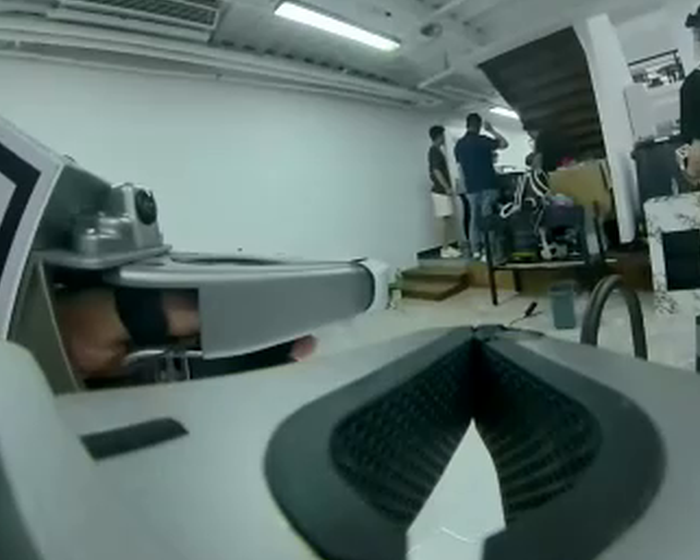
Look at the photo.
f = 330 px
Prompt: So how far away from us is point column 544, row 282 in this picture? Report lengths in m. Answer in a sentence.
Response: I'd say 2.86 meters.

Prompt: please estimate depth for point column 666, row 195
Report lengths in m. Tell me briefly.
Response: About 1.92 meters.

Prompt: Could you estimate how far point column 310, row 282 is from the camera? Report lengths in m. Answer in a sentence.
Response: The camera is 0.16 meters from point column 310, row 282.

